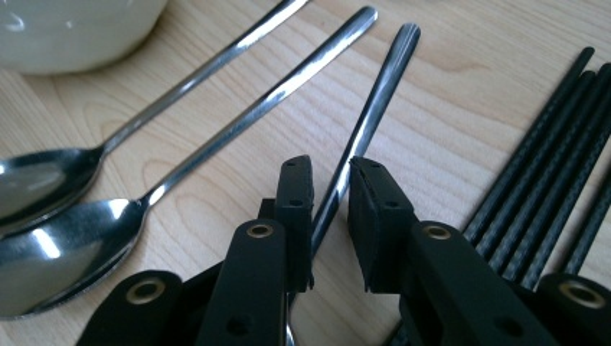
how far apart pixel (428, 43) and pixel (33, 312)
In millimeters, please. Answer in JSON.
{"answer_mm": 177}
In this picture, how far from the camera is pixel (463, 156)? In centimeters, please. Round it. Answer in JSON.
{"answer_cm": 12}
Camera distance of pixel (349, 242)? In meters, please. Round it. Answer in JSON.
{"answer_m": 0.11}
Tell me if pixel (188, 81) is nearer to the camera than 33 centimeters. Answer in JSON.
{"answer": true}
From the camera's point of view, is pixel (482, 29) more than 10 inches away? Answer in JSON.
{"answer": false}
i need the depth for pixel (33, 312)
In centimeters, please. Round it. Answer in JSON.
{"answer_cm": 9}
